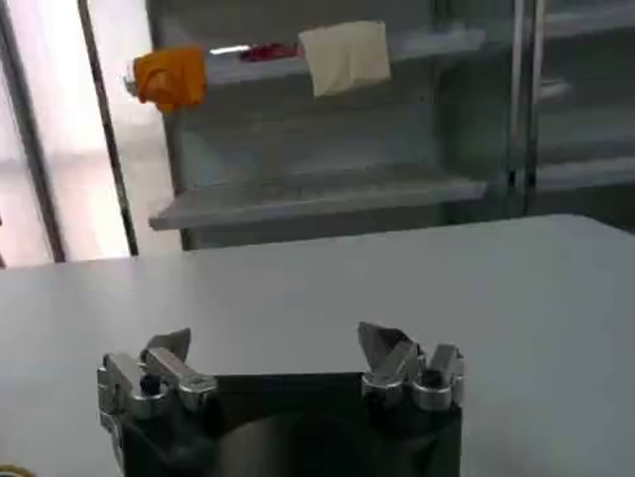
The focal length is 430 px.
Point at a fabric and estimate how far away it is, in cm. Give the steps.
Pixel: (346, 48)
Endpoints: (309, 65), (386, 49)
Apparent size = √((386 − 309)² + (65 − 49)²) = 79 px
True size ≈ 18.8 cm
Distance from the camera = focal length × true size / apparent size = 430 × 18.8 / 79 = 102.3 cm
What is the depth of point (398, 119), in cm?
140.4
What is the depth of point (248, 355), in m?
0.346
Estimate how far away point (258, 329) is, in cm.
38.5
